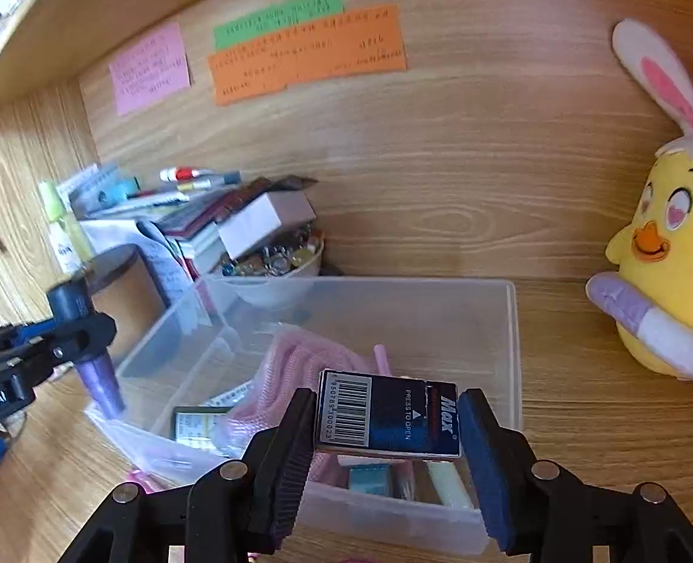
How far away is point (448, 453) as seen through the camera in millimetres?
104

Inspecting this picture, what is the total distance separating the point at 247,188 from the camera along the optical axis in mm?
346

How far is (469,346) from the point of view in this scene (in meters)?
0.269

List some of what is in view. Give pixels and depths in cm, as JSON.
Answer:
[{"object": "blue staple box", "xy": [389, 414], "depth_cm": 11.2}]

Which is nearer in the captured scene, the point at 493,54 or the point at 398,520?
the point at 398,520

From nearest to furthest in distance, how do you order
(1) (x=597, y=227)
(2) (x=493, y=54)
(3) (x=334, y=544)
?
(3) (x=334, y=544), (2) (x=493, y=54), (1) (x=597, y=227)

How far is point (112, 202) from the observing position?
1.408ft

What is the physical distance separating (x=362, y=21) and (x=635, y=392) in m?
0.377

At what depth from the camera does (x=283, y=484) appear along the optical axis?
0.253 ft

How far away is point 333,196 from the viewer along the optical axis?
1.258 ft

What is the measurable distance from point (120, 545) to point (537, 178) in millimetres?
360

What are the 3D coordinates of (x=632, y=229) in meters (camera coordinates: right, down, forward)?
(0.218, -0.045, 0.226)

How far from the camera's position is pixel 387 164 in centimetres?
34.6

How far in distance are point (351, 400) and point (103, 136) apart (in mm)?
554

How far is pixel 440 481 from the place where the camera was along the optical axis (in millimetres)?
185

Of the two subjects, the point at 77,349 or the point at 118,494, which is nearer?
the point at 118,494

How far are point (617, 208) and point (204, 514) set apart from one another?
1.225 feet

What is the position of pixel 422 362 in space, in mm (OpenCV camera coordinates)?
(59, 63, 283)
